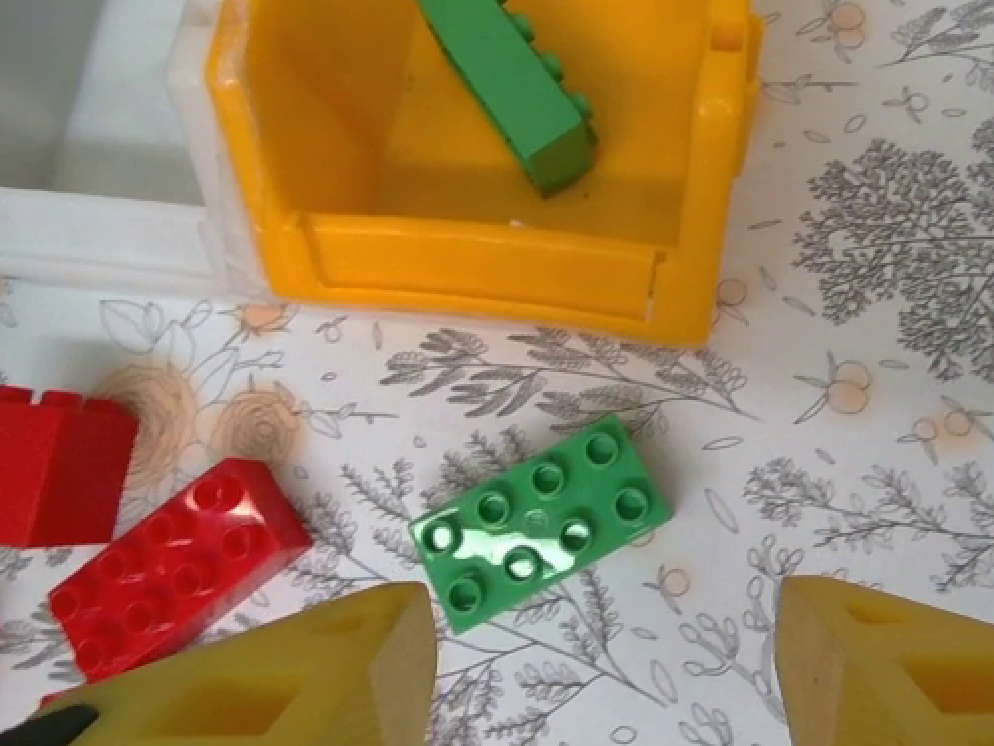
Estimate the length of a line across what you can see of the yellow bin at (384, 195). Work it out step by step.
Physical span ≈ 12.2 cm
Edges: (209, 65), (753, 96)
Span in pixels = sqrt((753 - 209)^2 + (96 - 65)^2) = 545 px
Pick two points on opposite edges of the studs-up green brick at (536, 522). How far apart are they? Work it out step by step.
Physical span ≈ 3.0 cm
Edges: (509, 472), (565, 575)
Span in pixels = sqrt((565 - 509)^2 + (575 - 472)^2) = 117 px
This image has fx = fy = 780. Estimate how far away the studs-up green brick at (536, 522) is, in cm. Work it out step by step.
Distance from the camera = focal length * physical span / span in pixels = 780 * 3.0 / 117 = 20.0 cm
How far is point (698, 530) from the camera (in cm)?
21.5
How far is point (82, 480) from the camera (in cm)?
22.1
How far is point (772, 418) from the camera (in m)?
0.219
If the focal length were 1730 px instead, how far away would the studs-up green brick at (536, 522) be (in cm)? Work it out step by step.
Distance from the camera = focal length * physical span / span in pixels = 1730 * 3.0 / 117 = 44.4 cm
